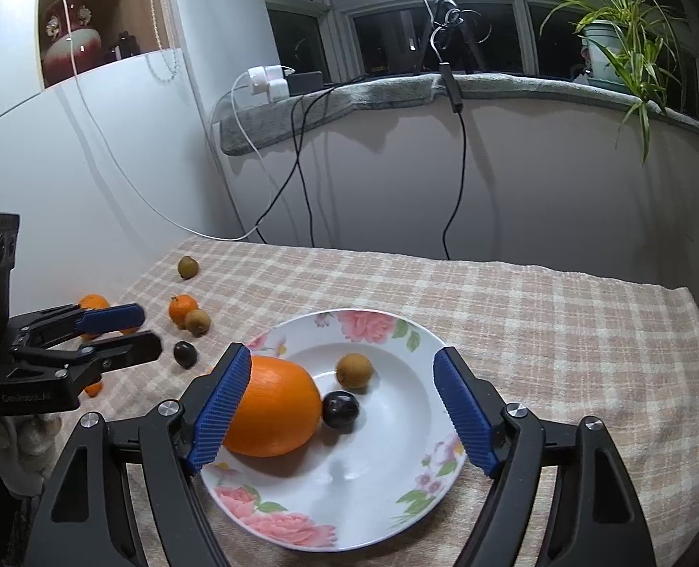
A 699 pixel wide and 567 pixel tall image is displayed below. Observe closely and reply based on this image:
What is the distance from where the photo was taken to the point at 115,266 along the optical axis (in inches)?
15.51

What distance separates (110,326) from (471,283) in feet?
1.060

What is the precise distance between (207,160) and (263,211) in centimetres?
17.1

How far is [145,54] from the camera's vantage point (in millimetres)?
324

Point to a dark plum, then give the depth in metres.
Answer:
(184, 353), 0.250 metres

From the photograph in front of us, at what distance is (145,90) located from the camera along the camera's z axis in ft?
1.172

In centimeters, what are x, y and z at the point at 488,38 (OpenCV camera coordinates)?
(51.6, -87.6, 69.9)

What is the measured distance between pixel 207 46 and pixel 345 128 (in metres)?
0.407

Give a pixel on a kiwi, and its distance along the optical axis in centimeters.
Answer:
(355, 369), 19.5 centimeters

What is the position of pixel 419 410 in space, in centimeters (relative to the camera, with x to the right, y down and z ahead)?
(4.5, 8.1, 17.2)

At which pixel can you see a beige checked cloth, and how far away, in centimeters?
[554, 333], 20.6 centimeters

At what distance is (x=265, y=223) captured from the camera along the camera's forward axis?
61.6 cm

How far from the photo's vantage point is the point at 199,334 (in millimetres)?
293

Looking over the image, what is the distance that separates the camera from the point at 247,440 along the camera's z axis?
139 millimetres

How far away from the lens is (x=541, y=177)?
326 mm

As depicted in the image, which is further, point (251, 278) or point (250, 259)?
point (250, 259)

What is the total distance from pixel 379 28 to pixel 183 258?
1.117 meters

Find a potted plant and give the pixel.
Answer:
(621,41)

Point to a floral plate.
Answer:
[386, 487]

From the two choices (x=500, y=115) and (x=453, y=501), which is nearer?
(x=453, y=501)

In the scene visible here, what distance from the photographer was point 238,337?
10.93 inches

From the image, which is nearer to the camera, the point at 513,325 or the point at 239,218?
the point at 513,325
